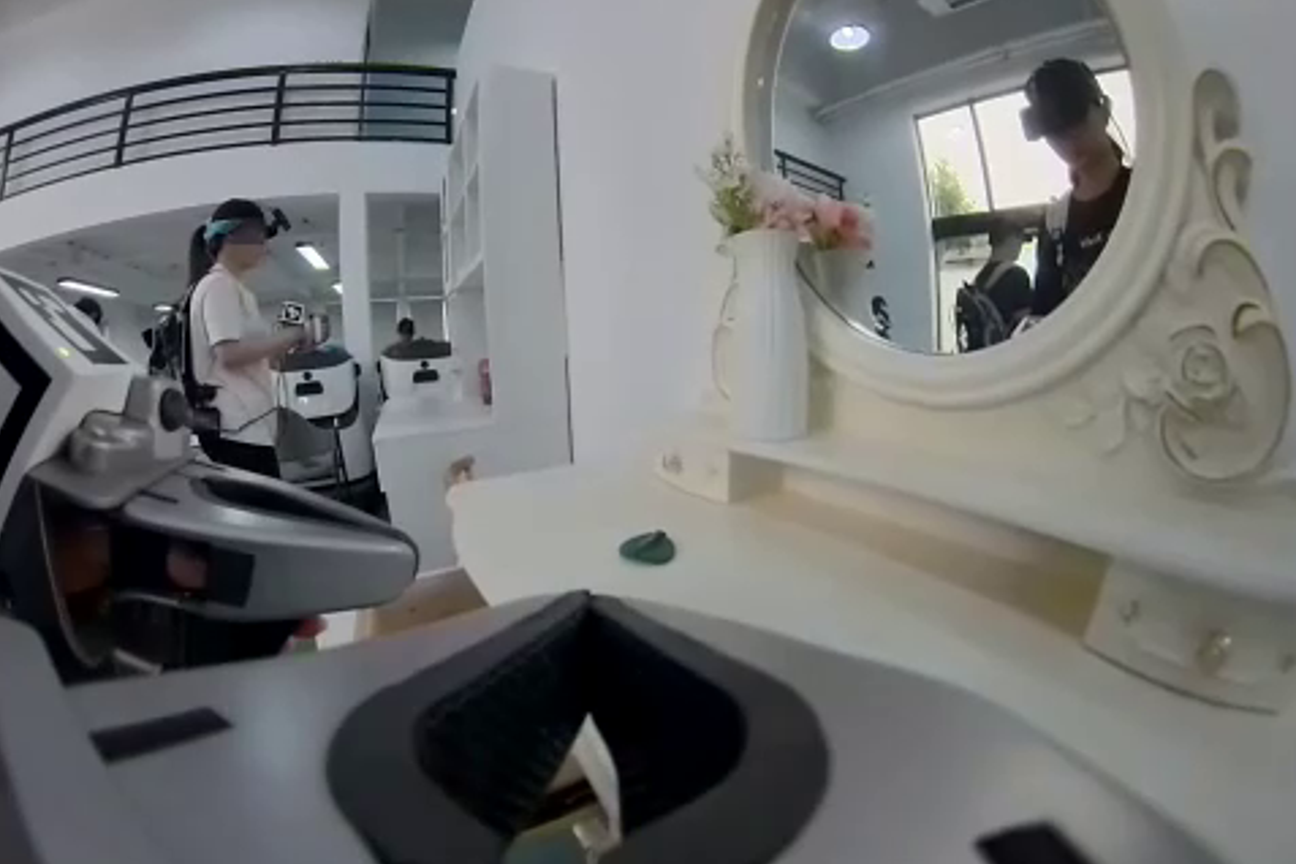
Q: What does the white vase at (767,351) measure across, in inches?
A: Around 3.2 in.
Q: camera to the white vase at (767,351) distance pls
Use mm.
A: Around 436 mm.
